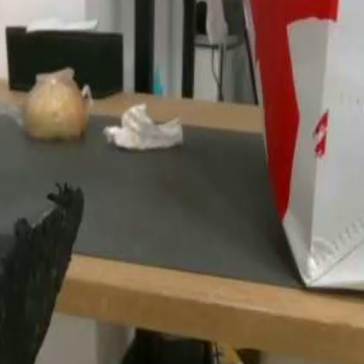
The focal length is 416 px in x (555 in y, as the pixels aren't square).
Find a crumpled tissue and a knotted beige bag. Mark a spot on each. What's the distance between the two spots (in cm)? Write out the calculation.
Crumpled tissue: at (144, 129), depth ≈ 53.0 cm
Knotted beige bag: at (55, 106), depth ≈ 53.2 cm
Gap in the image plane ≈ 11.9 cm
Depth gap = 53.2 - 53.0 = 0.2 cm
Distance = sqrt(gap in the image plane^2 + depth gap^2) = sqrt(11.9^2 + 0.2^2) = 11.9 cm
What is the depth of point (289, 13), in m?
0.28
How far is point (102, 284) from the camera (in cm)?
26.8
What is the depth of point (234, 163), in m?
0.51
